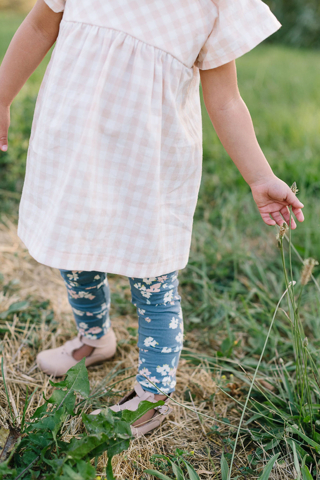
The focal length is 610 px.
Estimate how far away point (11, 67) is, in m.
0.983
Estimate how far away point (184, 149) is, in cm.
95.7
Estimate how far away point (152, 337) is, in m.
1.034
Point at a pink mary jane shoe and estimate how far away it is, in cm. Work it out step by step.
Location: (133, 406)
Edge pixels: (94, 410), (169, 413)
Size in pixels = √((169 - 94)² + (413 - 410)²) = 75 px
True size ≈ 13.0 cm
Distance from the camera = focal length × true size / size in pixels = 610 × 13.0 / 75 = 105.7 cm
